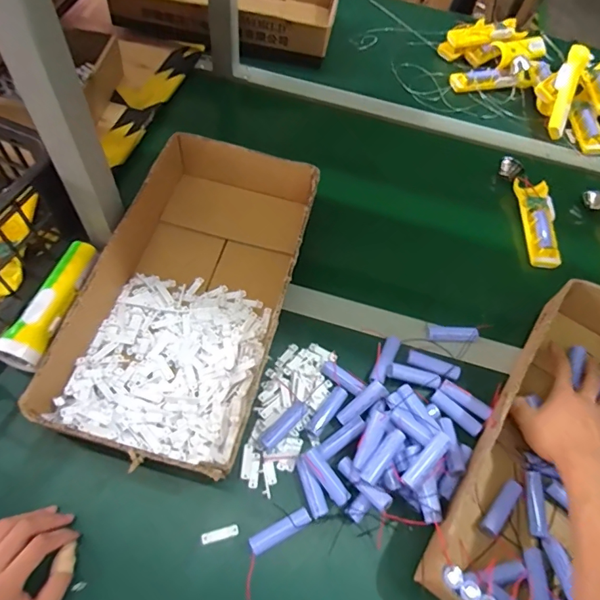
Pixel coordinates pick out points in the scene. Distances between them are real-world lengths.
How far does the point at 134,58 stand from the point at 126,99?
13.4 centimetres

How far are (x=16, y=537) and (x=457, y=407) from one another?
480 millimetres

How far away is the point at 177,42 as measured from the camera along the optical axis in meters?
0.86

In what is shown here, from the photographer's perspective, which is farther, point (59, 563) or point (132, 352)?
point (132, 352)

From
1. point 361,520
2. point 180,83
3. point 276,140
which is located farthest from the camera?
point 276,140

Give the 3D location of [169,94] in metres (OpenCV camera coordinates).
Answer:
(-0.236, -0.371, 0.822)

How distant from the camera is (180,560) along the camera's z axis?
0.47m

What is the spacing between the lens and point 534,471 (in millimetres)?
514

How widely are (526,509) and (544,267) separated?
0.36 meters

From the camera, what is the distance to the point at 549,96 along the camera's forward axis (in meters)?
0.85

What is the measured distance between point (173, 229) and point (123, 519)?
1.213ft

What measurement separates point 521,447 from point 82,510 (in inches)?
19.41

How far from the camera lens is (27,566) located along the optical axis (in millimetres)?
404

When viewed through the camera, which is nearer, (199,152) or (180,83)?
(199,152)

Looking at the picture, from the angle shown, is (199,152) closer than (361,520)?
No

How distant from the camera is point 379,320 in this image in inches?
24.22

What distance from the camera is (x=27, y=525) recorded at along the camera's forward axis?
0.43 m

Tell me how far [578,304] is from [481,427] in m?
0.23

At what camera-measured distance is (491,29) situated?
0.93 metres

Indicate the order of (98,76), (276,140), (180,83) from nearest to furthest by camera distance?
(98,76) < (180,83) < (276,140)

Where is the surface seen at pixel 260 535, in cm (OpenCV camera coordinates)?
(-4.0, 24.3, 46.8)

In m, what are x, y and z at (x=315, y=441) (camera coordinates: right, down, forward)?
(0.018, 0.163, 0.523)

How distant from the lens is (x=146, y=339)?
55.8cm
